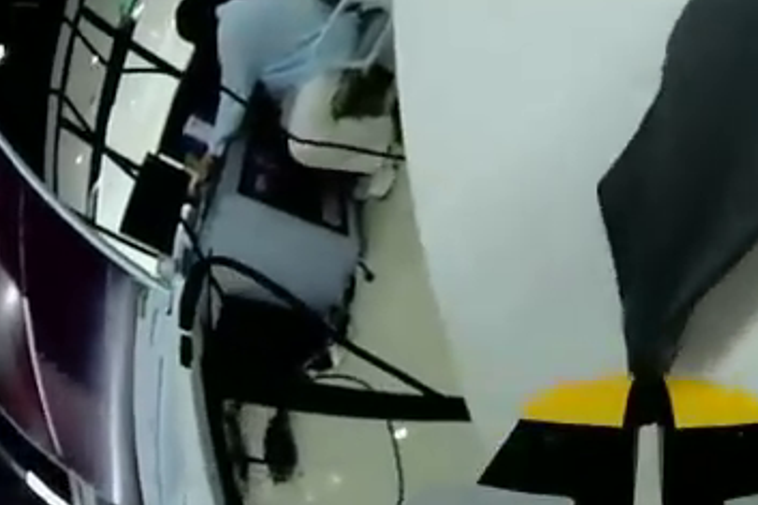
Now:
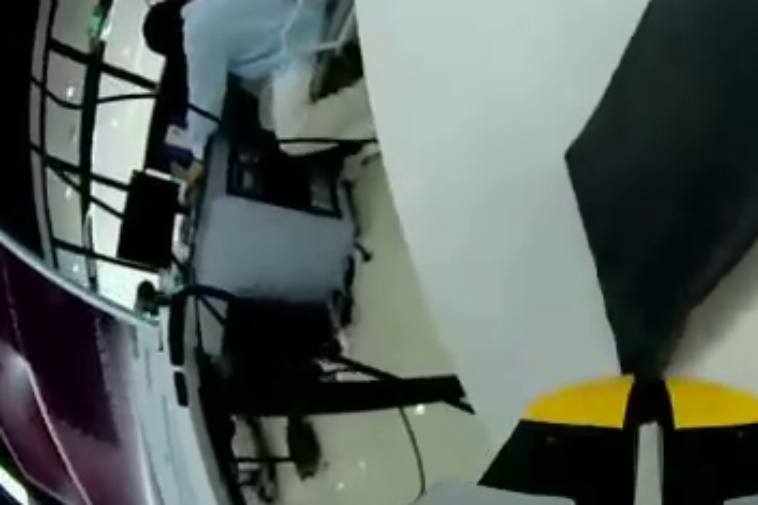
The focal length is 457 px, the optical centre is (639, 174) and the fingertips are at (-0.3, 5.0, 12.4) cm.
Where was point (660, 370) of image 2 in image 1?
[662, 371]
